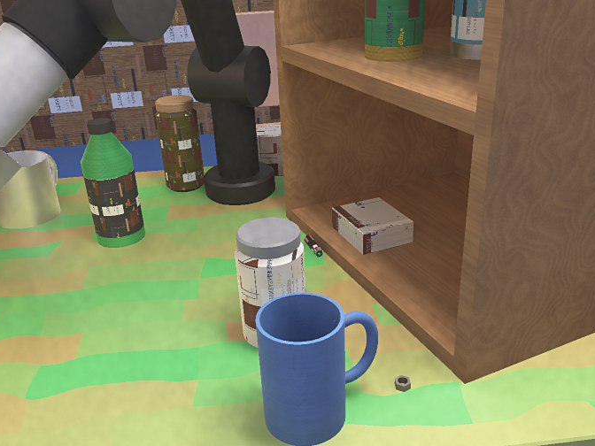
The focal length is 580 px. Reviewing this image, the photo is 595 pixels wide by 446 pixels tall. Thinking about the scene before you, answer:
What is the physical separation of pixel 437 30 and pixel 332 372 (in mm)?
531

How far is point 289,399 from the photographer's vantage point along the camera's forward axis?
0.44 meters

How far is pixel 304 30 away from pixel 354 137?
0.17 m

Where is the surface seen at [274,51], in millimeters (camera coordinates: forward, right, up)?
(2029, -81, 596)

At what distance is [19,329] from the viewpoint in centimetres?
62.1

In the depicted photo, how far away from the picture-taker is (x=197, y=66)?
0.82 metres

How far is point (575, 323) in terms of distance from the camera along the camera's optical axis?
1.809ft

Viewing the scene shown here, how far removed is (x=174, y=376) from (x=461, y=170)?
563mm

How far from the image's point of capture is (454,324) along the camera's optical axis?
1.854 feet

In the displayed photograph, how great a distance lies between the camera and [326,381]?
1.438 ft

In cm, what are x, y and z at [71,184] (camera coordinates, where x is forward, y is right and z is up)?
(99.6, -38.5, 6.6)

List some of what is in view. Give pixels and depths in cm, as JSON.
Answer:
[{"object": "mug", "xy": [309, 366], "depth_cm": 42.6}, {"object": "jar", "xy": [266, 266], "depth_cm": 52.0}, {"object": "nut", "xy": [402, 386], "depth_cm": 50.7}, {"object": "box", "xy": [372, 225], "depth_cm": 70.0}]

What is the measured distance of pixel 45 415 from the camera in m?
0.51

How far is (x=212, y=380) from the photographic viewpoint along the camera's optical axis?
1.753 ft

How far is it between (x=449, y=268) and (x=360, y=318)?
225 millimetres

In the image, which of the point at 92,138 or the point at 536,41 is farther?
the point at 92,138

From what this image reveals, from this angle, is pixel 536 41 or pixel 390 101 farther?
pixel 390 101
